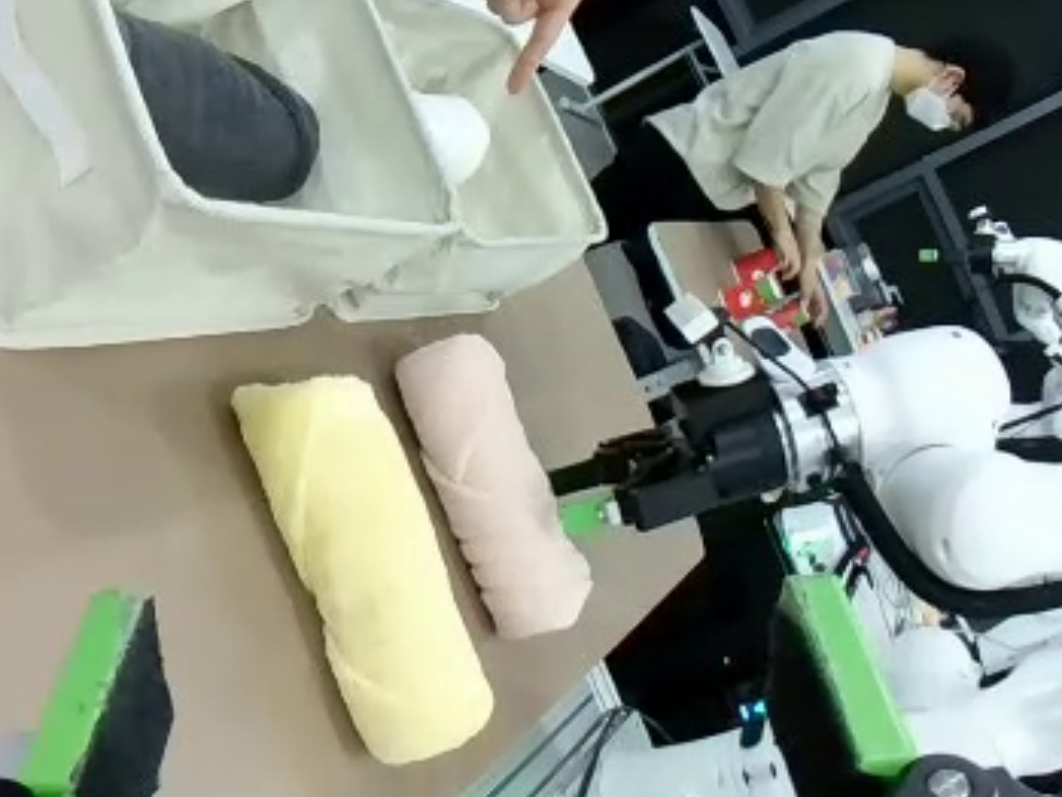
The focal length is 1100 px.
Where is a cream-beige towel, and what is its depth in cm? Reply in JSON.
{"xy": [494, 469], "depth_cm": 74.2}
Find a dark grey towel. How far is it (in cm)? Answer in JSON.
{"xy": [214, 107], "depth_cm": 58.9}
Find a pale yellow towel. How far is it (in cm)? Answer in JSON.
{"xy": [366, 570], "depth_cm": 57.0}
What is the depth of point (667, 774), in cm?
103.3
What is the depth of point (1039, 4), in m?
3.531
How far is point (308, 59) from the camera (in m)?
0.706
